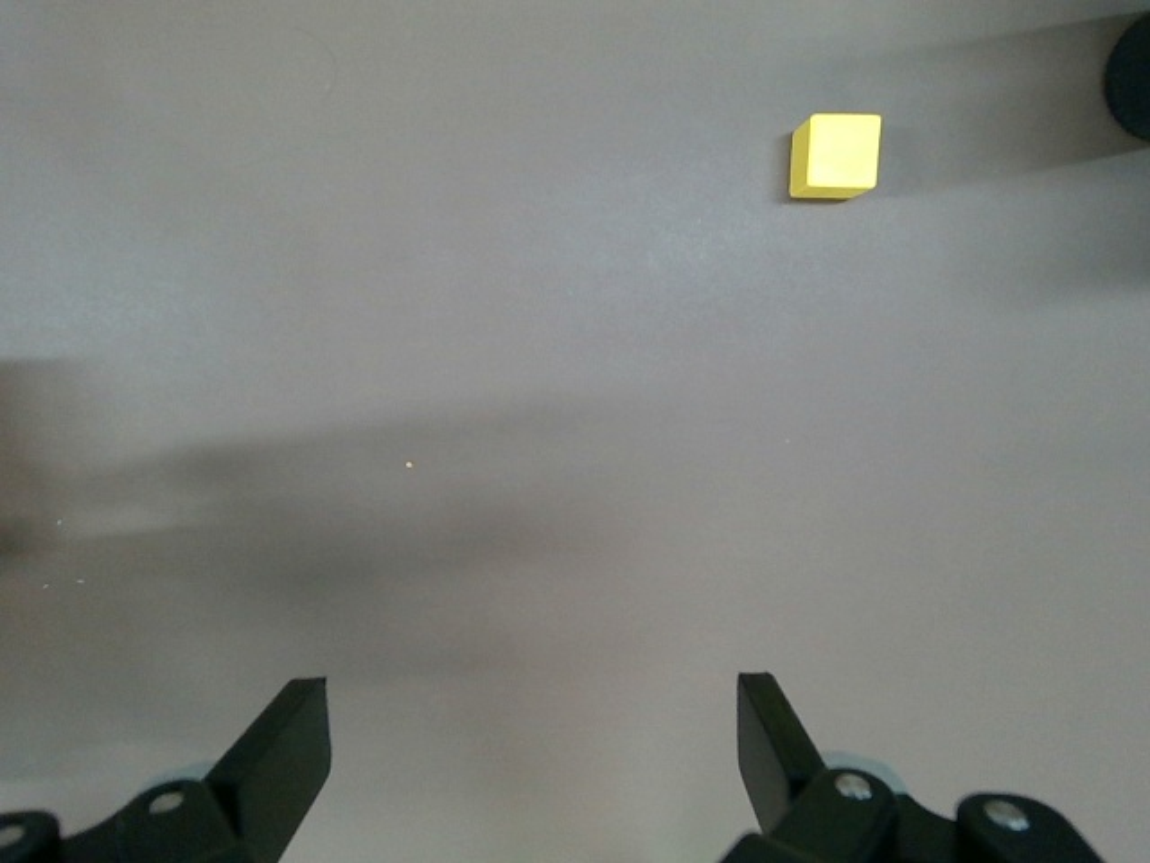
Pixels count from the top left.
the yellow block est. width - 5.8 cm
